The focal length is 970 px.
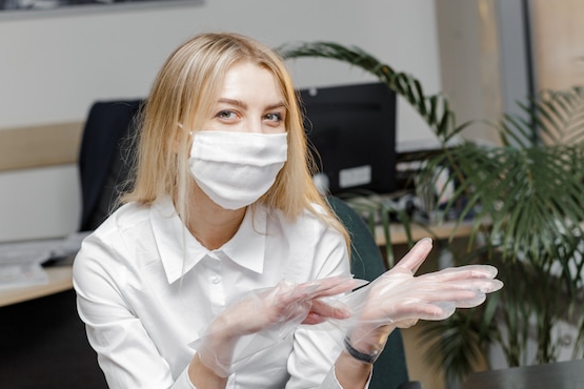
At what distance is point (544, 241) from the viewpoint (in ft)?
7.03

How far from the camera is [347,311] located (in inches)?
47.9

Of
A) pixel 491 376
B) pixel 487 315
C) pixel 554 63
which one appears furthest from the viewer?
pixel 554 63

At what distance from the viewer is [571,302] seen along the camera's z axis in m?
2.34

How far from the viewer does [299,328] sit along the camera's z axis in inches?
54.5

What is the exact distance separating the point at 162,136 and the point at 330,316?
1.36ft

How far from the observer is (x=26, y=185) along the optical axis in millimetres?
4185

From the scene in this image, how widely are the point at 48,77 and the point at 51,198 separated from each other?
1.71ft

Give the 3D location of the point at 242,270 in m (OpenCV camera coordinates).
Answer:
(-0.08, 0.12, 1.53)

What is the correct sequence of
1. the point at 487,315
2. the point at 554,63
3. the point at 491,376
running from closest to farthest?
1. the point at 491,376
2. the point at 487,315
3. the point at 554,63

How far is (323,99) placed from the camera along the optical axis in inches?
108

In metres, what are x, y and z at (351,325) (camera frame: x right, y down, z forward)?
(0.07, 0.16, 1.20)

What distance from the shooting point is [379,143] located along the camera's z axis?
2865mm

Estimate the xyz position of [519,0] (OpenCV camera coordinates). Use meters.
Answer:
(0.89, -0.76, 3.78)

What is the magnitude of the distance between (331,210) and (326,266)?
0.42 feet

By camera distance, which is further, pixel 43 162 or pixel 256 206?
pixel 43 162

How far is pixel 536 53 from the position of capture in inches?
147

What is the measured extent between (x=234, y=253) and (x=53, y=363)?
4.49 feet

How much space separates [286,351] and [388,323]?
1.31 ft

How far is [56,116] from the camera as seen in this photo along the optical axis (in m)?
4.16

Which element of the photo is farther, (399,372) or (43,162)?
(43,162)

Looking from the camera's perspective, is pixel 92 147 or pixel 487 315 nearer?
pixel 487 315

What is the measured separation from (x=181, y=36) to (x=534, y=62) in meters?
1.53
